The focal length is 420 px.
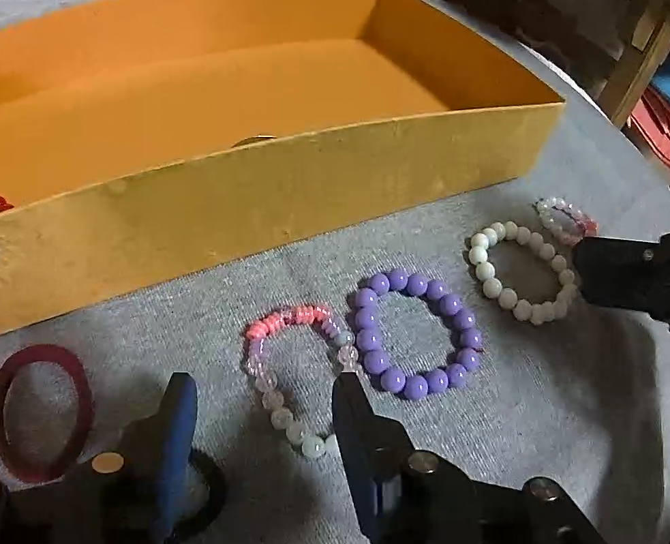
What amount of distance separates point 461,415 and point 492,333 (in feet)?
0.147

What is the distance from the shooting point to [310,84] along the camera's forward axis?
273 mm

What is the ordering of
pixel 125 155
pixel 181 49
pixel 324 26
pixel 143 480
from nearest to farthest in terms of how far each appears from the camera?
pixel 143 480 < pixel 125 155 < pixel 181 49 < pixel 324 26

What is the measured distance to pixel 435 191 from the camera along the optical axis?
217 mm

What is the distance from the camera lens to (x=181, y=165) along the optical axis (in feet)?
0.396

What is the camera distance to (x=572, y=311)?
20.3cm

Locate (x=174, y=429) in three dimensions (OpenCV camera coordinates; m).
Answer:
(-0.036, 0.037, 0.086)

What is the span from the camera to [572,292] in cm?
20.5

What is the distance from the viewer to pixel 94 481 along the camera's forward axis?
0.063 m

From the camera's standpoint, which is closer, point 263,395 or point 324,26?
point 263,395

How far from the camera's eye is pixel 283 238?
180 mm

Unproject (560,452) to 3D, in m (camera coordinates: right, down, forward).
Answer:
(0.104, 0.077, 0.154)

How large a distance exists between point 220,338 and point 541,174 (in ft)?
0.839

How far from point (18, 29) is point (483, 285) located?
12.61 inches

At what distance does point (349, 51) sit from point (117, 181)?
10.83 inches

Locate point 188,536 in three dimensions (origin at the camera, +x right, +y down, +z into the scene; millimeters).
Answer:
(-44, 86, 110)

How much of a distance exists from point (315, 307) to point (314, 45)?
252 mm

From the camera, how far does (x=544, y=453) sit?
153 millimetres

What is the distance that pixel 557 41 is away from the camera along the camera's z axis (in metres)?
0.655

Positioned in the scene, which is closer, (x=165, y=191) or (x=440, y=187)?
(x=165, y=191)

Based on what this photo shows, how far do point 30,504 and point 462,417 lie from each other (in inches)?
5.86

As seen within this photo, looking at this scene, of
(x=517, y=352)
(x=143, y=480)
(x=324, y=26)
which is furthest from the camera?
(x=324, y=26)
